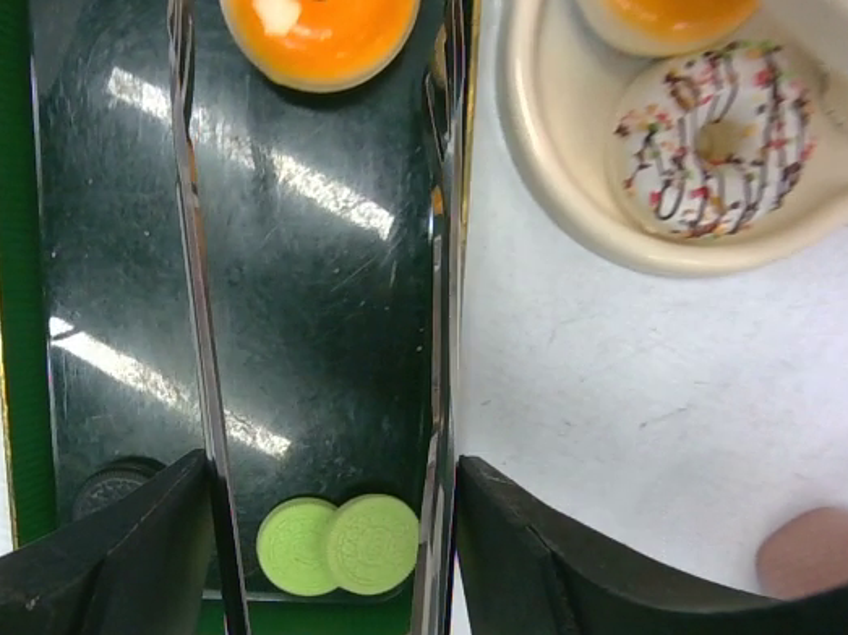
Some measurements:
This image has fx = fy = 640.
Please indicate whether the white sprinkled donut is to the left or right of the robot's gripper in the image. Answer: Right
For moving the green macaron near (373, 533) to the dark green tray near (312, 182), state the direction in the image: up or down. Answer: Up
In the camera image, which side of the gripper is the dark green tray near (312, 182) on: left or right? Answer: Left
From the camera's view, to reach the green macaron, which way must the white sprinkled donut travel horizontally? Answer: Left
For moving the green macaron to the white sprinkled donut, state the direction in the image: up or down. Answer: Up
